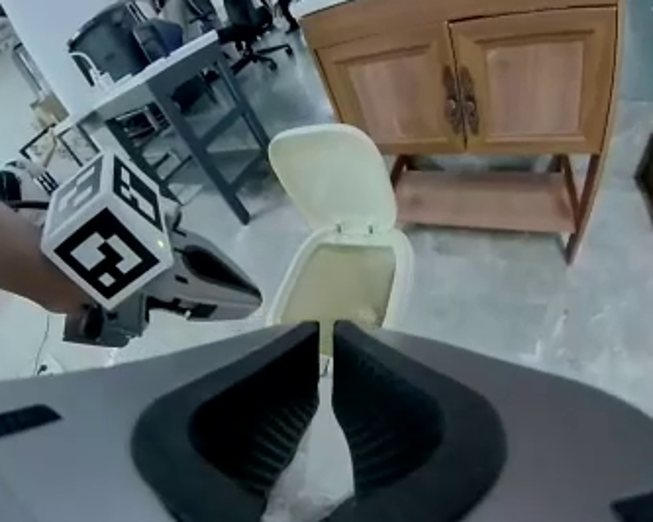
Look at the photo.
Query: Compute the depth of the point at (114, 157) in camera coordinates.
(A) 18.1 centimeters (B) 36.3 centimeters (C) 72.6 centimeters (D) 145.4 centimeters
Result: A
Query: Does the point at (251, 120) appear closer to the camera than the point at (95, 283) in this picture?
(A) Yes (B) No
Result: B
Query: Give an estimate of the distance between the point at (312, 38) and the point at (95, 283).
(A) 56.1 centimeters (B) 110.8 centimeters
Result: A
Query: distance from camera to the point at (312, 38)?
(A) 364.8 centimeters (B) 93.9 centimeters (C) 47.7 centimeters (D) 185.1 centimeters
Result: C
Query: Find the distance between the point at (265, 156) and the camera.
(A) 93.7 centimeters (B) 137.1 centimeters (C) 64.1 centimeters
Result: B
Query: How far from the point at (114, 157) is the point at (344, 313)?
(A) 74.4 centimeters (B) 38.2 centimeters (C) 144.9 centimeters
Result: B
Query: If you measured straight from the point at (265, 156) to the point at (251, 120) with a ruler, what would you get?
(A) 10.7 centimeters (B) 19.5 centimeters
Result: B
